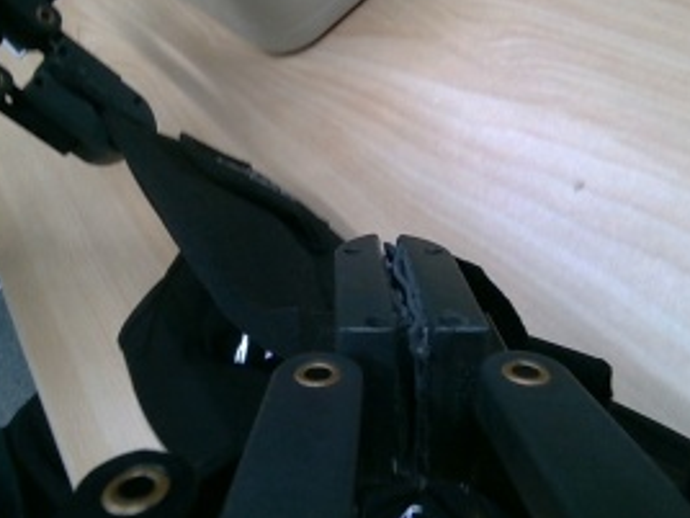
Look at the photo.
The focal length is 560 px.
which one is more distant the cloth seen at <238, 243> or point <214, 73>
Point <214, 73> is more distant.
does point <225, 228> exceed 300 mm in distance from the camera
no
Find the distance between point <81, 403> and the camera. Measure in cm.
Its depth is about 25.4 cm.
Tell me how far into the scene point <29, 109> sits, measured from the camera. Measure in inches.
The camera is 6.9 in from point <29, 109>.
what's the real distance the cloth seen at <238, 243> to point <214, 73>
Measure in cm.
Best guess: 19.5 cm.
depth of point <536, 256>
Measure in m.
Its depth is about 0.212 m.
